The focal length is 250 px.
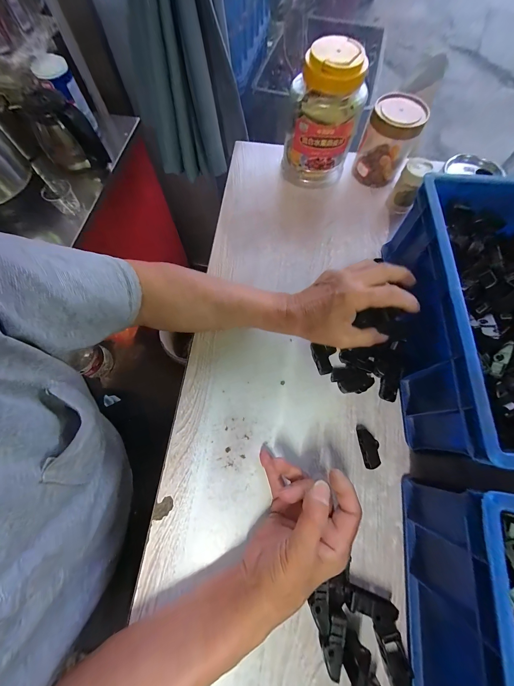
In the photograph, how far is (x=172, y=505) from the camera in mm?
300

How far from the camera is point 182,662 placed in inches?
8.27

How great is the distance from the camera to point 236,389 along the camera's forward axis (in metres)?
0.351

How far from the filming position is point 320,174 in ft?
1.526

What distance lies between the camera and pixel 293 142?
42.7 centimetres

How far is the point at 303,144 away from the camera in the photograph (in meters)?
0.419

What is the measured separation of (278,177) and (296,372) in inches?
14.31

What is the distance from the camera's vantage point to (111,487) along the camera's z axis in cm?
34.6

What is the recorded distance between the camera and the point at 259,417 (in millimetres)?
339

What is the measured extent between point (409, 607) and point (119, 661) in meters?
0.284

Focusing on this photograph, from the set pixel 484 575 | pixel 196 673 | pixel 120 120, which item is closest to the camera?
pixel 484 575

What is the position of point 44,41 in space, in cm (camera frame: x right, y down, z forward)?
(-41.4, -58.8, 49.0)

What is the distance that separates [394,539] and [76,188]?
0.864 meters

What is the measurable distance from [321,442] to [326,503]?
0.097 metres

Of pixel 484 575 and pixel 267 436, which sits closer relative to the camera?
pixel 484 575

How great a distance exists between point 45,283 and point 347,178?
52.8cm

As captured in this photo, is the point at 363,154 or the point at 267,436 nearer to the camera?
the point at 267,436

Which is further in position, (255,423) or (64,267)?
(255,423)

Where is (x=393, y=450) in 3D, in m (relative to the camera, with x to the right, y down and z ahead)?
(0.176, 0.138, 0.322)

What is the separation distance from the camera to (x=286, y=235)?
43.8cm

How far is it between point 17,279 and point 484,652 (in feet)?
1.408

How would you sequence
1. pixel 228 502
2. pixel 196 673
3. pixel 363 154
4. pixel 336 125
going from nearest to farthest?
pixel 196 673 < pixel 228 502 < pixel 336 125 < pixel 363 154

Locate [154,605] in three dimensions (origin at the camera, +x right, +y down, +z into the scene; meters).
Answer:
(-0.108, 0.276, 0.264)
